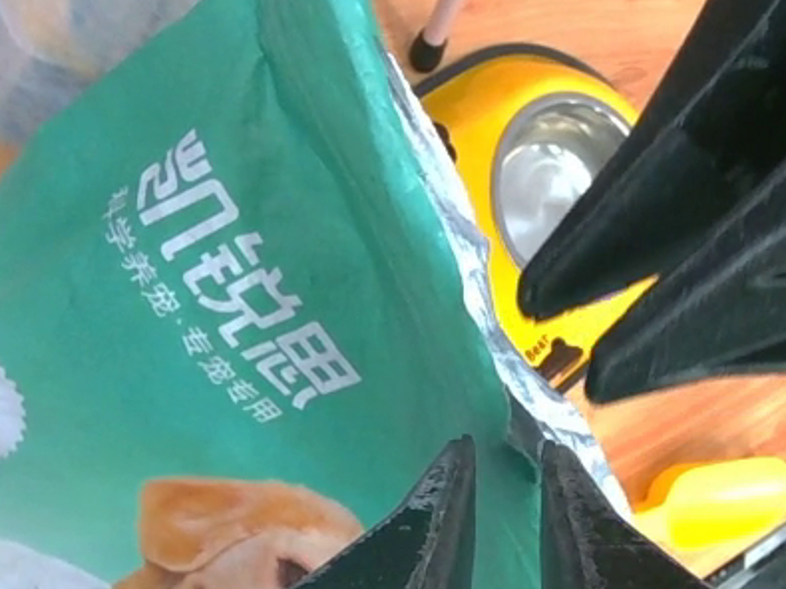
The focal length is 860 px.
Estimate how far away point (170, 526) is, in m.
0.202
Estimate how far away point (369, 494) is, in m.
0.179
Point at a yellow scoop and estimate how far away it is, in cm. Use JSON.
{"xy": [713, 502], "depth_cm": 59.7}
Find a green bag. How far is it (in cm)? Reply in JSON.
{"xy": [180, 379], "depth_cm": 18.0}
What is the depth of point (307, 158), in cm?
15.4
